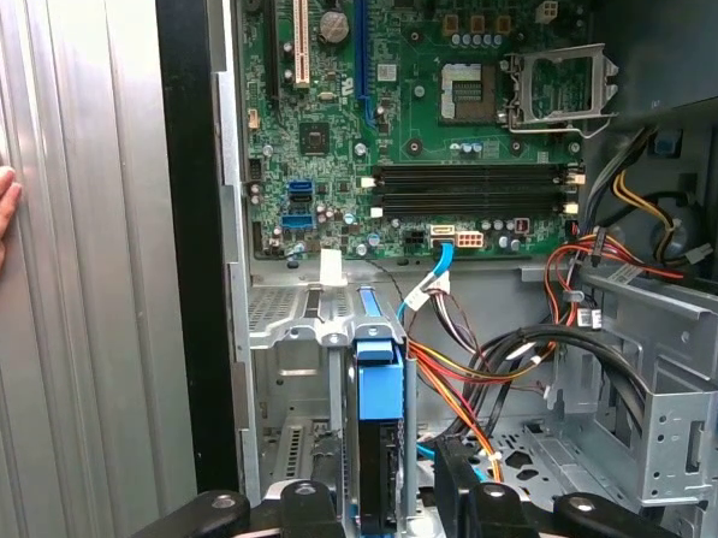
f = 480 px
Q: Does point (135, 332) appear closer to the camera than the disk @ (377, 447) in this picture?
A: No.
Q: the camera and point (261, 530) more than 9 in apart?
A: No.
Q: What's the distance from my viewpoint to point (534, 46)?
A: About 13.6 in.
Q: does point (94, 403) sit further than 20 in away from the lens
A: No.
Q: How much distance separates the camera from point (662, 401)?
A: About 9.2 in.
